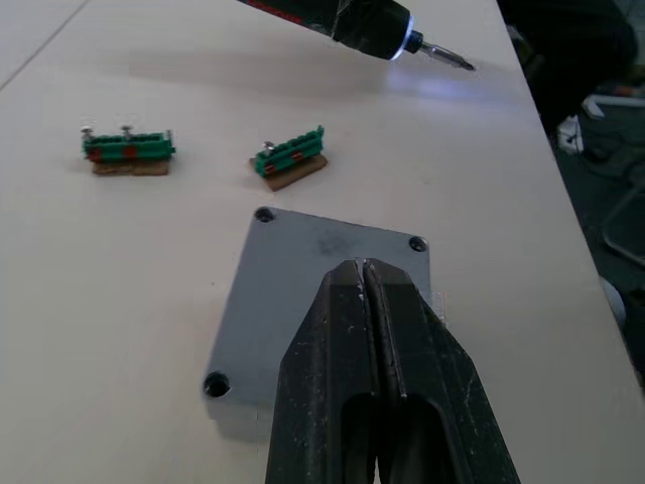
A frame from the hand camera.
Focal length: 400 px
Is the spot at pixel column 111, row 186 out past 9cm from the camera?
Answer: Yes
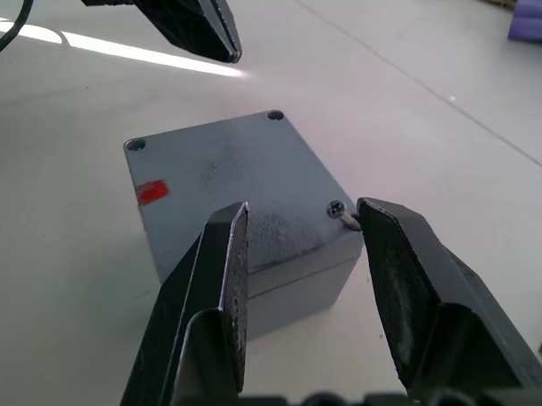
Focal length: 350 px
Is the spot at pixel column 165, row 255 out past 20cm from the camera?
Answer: No
